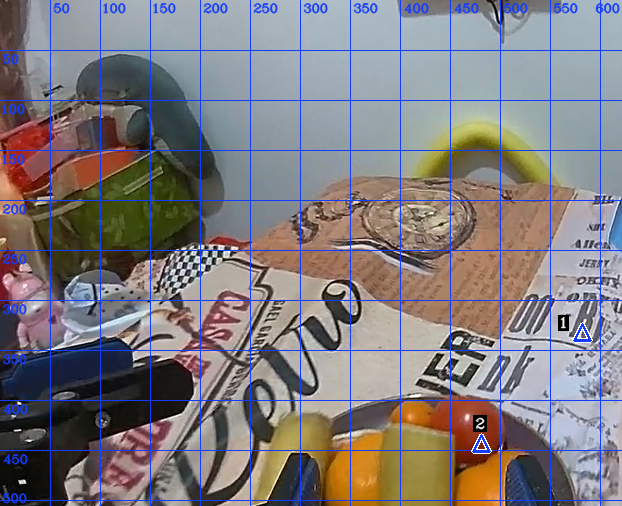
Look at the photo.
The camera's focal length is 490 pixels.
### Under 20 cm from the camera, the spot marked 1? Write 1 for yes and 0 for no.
0

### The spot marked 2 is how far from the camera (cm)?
25.8

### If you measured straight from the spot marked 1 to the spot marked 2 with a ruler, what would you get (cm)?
16.7

